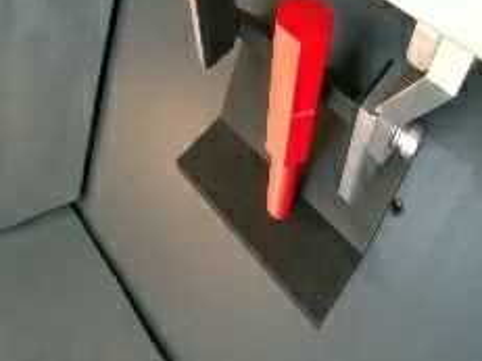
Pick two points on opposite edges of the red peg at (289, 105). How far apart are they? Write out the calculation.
True span ≈ 1.9 cm
Edges: (270, 103), (316, 109)
Apparent span = √((316 − 270)² + (109 − 103)²) = 46 px
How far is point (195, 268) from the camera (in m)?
0.270
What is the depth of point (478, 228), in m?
0.156
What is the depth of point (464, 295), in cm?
16.2
